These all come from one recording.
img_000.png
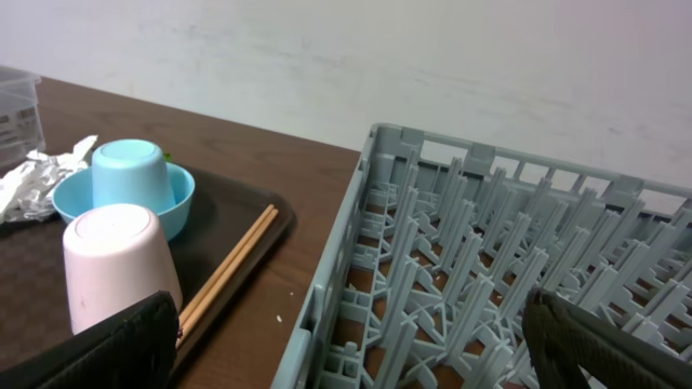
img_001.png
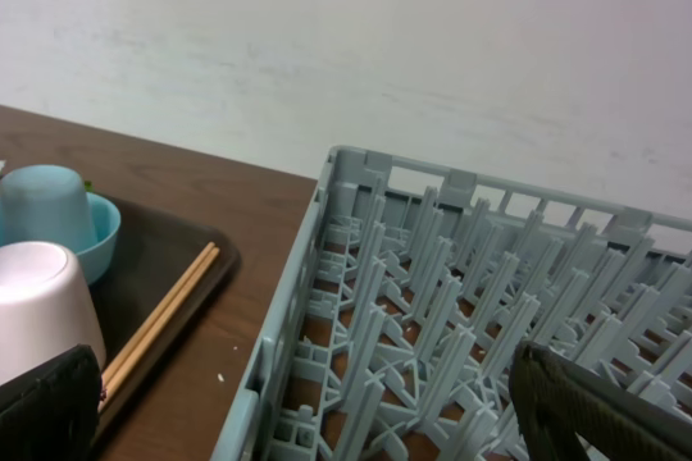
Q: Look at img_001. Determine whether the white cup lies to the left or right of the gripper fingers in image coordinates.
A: left
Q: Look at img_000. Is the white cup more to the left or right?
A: left
